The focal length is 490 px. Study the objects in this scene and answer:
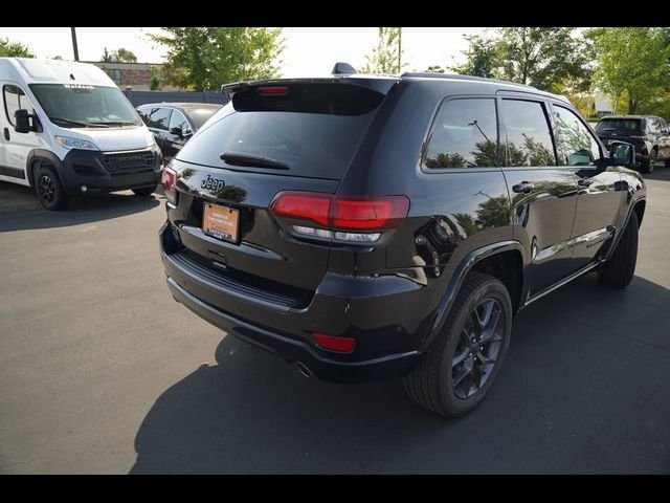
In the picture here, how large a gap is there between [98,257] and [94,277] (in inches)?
27.8

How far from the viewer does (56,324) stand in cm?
378

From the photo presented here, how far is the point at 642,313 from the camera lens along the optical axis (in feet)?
13.7

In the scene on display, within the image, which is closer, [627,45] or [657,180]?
[657,180]

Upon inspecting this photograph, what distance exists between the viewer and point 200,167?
9.14 feet

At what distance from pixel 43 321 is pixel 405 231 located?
10.3 feet

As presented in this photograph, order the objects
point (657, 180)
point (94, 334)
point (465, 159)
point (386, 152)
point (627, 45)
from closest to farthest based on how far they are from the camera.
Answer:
point (386, 152)
point (465, 159)
point (94, 334)
point (657, 180)
point (627, 45)

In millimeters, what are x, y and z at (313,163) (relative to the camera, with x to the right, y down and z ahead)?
(-99, -403, 2258)

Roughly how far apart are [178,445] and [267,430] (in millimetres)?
448

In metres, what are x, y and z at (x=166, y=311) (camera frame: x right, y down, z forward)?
(-1.38, 0.50, 4.03)

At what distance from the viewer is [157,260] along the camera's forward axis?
5359mm

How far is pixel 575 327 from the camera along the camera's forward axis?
3910mm

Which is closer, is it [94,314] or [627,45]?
[94,314]

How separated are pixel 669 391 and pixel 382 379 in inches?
78.2

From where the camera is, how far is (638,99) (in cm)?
2441

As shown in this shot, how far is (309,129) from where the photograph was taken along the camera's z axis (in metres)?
2.42

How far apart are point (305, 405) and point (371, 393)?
414 mm

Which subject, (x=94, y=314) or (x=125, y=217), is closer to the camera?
(x=94, y=314)

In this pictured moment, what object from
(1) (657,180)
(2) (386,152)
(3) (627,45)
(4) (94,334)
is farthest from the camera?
(3) (627,45)

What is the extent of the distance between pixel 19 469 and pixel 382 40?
87.8 feet

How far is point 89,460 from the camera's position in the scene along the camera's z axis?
2346mm

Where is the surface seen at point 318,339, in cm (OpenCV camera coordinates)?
(-7, 39, 216)

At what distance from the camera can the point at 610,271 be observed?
4723mm
